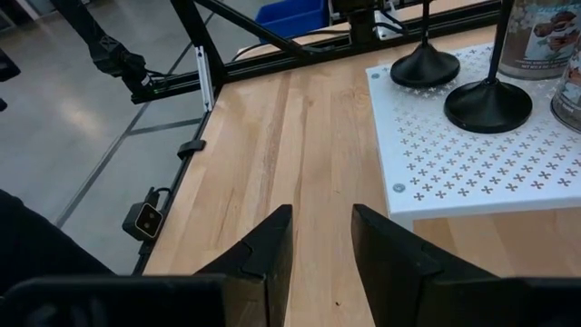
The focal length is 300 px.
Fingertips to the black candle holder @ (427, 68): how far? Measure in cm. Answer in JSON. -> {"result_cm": 27.5}
